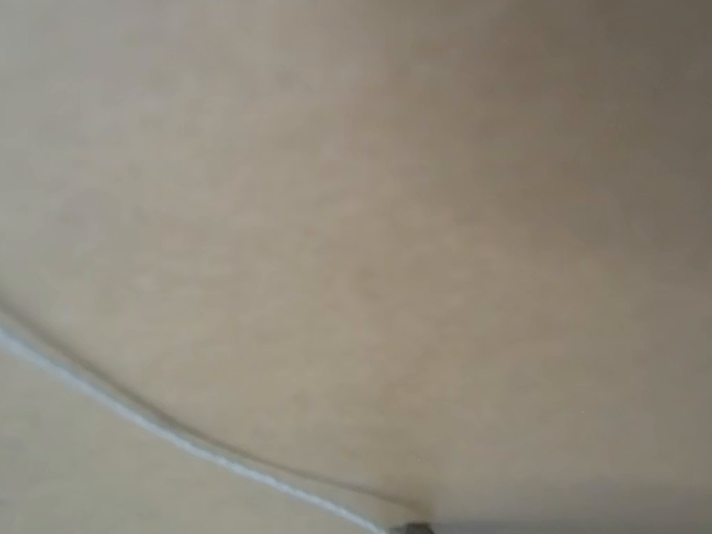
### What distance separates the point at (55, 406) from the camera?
approximately 71 millimetres

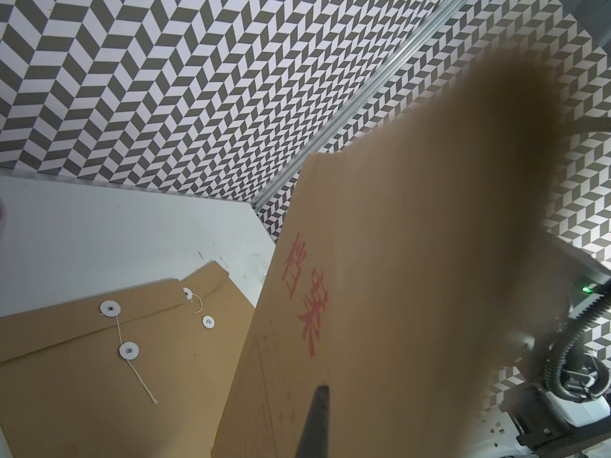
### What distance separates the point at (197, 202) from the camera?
approximately 673 millimetres

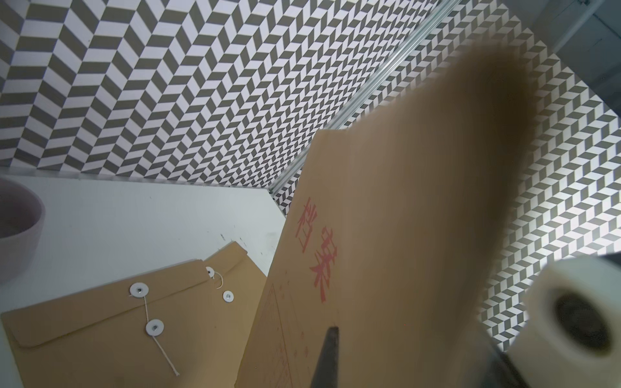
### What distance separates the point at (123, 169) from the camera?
approximately 453 millimetres

